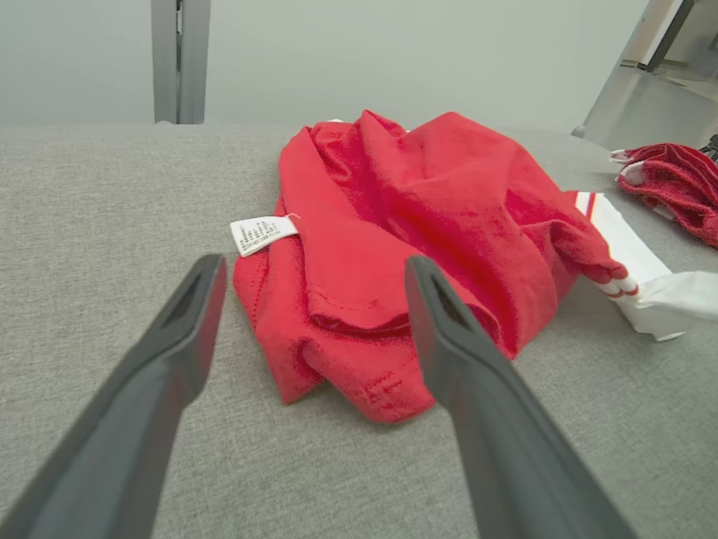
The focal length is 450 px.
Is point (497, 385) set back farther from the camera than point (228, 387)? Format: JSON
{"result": false}
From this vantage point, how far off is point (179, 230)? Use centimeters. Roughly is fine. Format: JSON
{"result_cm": 24}
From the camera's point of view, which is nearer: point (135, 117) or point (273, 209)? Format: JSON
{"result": "point (273, 209)"}
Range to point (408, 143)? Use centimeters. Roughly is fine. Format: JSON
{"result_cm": 30}
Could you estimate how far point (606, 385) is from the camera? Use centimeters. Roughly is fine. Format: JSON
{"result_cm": 25}
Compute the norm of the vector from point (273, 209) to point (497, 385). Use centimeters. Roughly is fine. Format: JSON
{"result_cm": 23}
